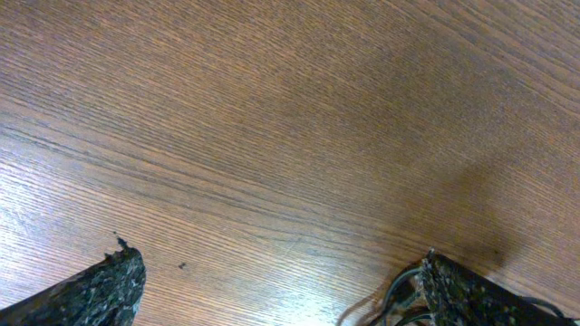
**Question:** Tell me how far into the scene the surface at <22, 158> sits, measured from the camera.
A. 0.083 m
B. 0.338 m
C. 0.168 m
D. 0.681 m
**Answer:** C.

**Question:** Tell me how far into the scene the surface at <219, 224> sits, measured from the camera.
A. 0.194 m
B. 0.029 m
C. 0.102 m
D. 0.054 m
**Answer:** A.

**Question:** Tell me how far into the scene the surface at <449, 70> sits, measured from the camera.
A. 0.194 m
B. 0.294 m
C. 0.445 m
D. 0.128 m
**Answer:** A.

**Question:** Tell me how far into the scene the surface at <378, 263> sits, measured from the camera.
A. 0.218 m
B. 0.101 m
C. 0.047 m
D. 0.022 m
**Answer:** A.

